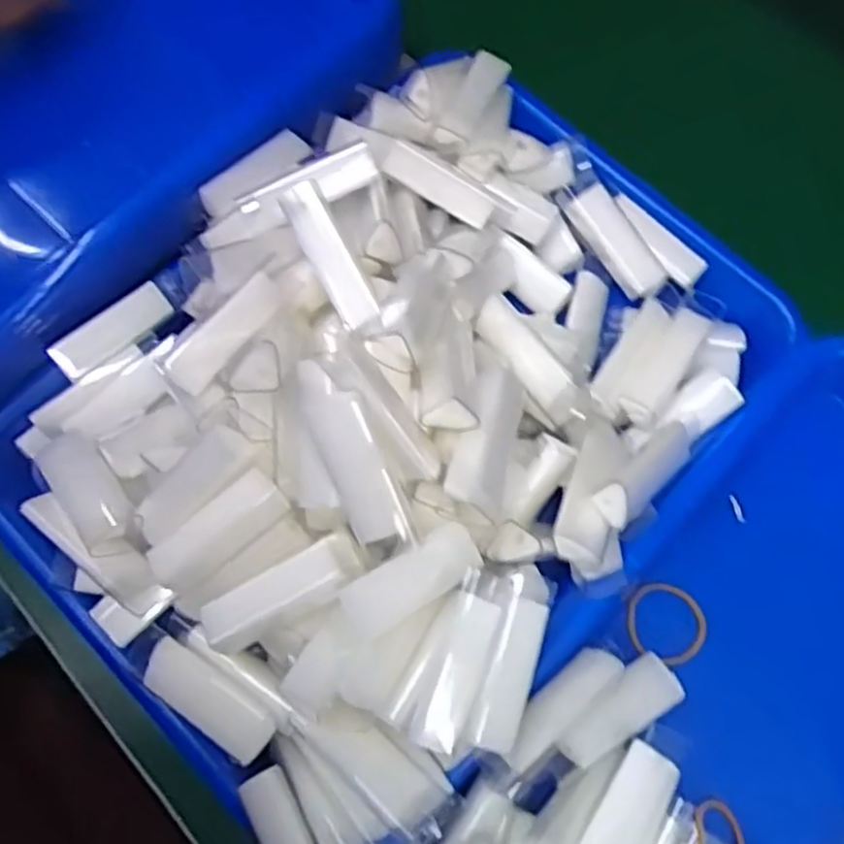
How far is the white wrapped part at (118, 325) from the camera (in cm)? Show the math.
Opposite edges: (59, 367), (165, 297)
Real size ≈ 5.7 cm
Size in the image = √((165 − 59)² + (367 − 297)²) = 127 px
Focal length ≈ 760 px
Distance = focal length × real size / size in the image = 760 × 5.7 / 127 = 34.1 cm
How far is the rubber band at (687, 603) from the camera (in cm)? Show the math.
Opposite edges: (667, 583), (668, 666)
Real size ≈ 3.6 cm
Size in the image = √((668 − 667)² + (666 − 583)²) = 83 px
Distance = focal length × real size / size in the image = 760 × 3.6 / 83 = 33.0 cm
